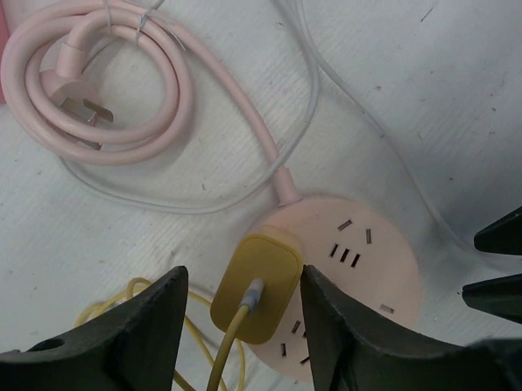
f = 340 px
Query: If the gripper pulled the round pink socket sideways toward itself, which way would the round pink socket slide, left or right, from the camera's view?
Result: left
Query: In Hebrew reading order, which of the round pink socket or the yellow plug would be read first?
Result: the round pink socket
